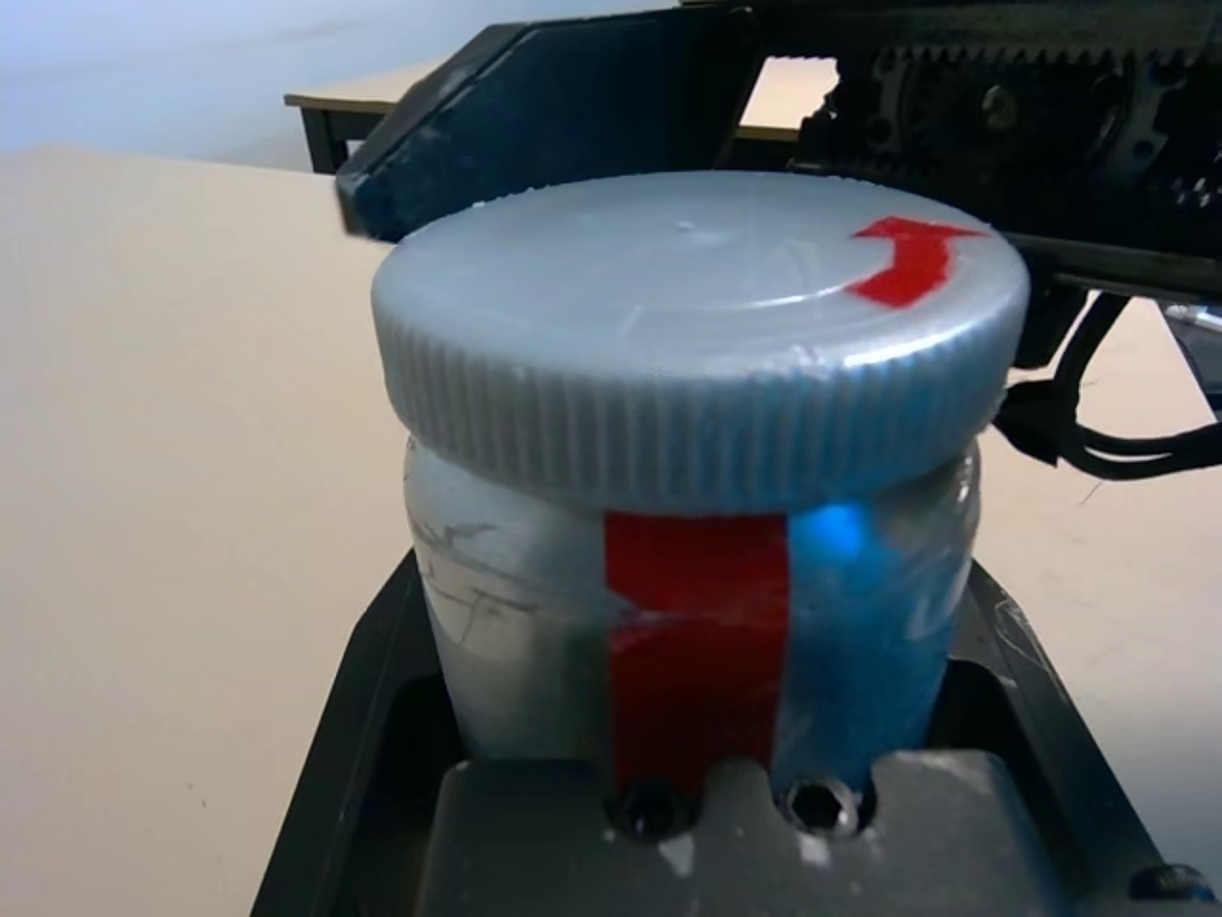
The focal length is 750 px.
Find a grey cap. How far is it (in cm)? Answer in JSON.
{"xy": [676, 342], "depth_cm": 5.4}
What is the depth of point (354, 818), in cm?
6.7
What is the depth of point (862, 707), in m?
0.068
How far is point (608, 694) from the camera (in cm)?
6.6
